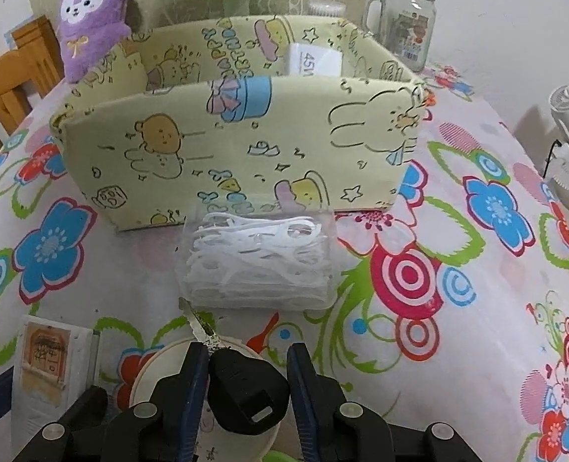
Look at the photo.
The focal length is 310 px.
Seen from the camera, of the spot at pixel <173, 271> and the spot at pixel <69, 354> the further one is the spot at pixel <173, 271>.
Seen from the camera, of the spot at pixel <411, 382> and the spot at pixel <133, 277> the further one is the spot at pixel <133, 277>.
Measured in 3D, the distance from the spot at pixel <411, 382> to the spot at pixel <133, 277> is 17.6 centimeters.
